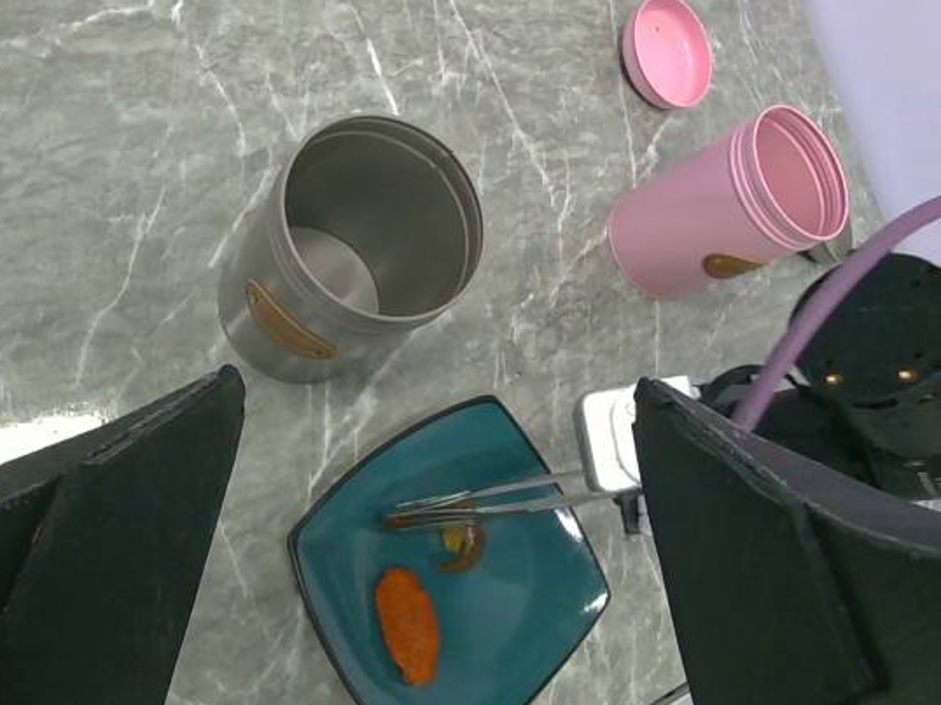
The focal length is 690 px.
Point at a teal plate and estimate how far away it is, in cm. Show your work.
Position in the image: (518, 614)
Opposite edges: (327, 650), (569, 512)
Span in pixels = √((569 − 327)² + (650 − 512)²) = 279 px
True span ≈ 18.6 cm
Distance from the camera = focal length × true span ÷ span in pixels = 690 × 18.6 ÷ 279 = 46.0 cm
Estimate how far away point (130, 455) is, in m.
0.101
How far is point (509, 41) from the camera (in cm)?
61.0
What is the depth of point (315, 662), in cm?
39.6
